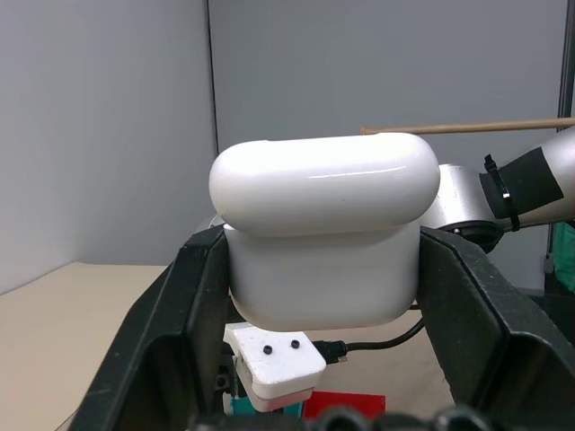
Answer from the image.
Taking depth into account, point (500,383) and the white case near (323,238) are 0.045 meters apart.
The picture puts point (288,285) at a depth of 0.089 meters.
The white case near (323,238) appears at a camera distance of 0.085 meters.
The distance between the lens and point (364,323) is 0.092 meters.
